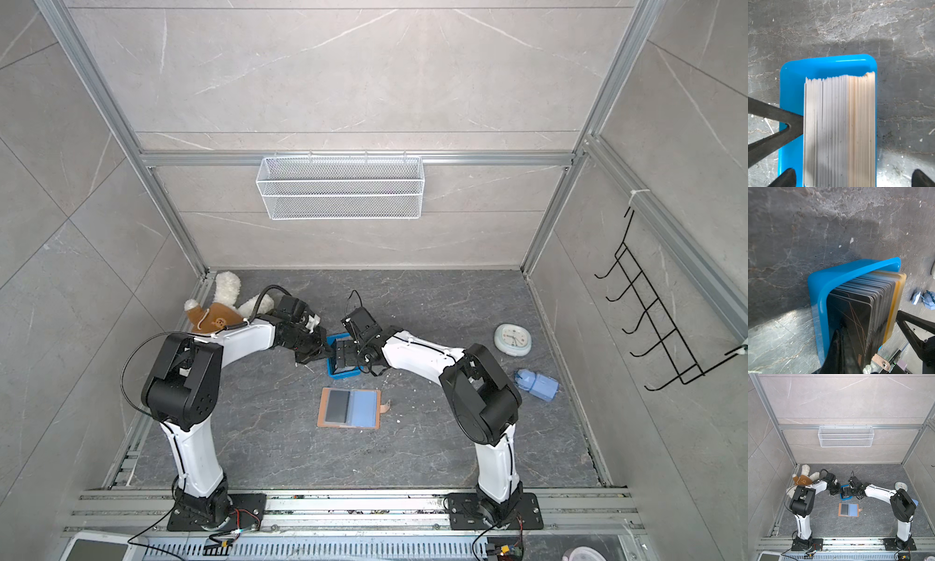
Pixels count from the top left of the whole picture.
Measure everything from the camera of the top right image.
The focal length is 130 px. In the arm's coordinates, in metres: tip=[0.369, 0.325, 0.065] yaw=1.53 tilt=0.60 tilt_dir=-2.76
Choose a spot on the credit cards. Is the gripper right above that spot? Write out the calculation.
Credit cards: pixel (839, 133)
Going straight down, the gripper lands at: (853, 174)
Error right in the image ≈ -0.011 m
Error up in the image ≈ 0.028 m
Image right, in the arm's axes = (cos(yaw), sin(yaw)) = (cos(1.53), sin(1.53)) = (0.041, 0.999)
Image up, in the arm's axes = (-sin(yaw), cos(yaw)) = (-0.999, 0.041)
Move = error right × image right + error up × image up = -0.011 × (0.041, 0.999) + 0.028 × (-0.999, 0.041) = (-0.028, -0.010) m
Target = tip + move = (0.369, 0.325) + (-0.028, -0.010) = (0.341, 0.315) m
Length of the move = √((-0.028)² + (-0.010)²) = 0.030 m
Lined up (within 0.02 m)? 0.030 ≥ 0.02, so no
